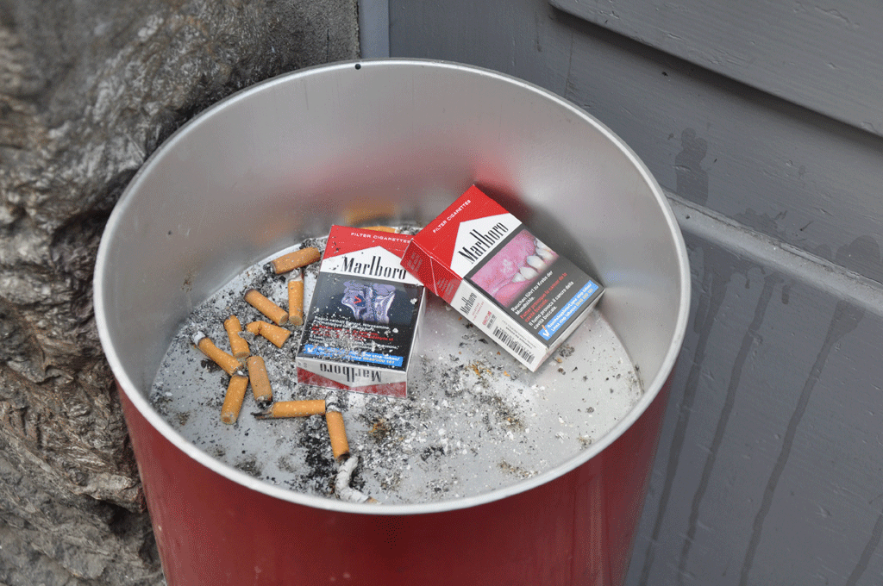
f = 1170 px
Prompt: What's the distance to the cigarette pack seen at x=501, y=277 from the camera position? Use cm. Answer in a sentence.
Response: Looking through the camera, the cigarette pack seen at x=501, y=277 is about 60.4 cm away.

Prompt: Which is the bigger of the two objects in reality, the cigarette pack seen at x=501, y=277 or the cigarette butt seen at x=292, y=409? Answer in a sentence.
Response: When the cigarette pack seen at x=501, y=277 is compared to the cigarette butt seen at x=292, y=409, the one with the greater longest dimension is the cigarette pack.

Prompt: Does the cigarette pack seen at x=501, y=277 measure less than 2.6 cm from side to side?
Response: Nope.

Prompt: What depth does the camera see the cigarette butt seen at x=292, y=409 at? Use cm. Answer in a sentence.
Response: The z-distance from the camera to the cigarette butt seen at x=292, y=409 is 58.3 cm.

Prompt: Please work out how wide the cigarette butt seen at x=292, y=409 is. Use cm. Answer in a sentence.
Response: The cigarette butt seen at x=292, y=409 measures 0.8 cm across.

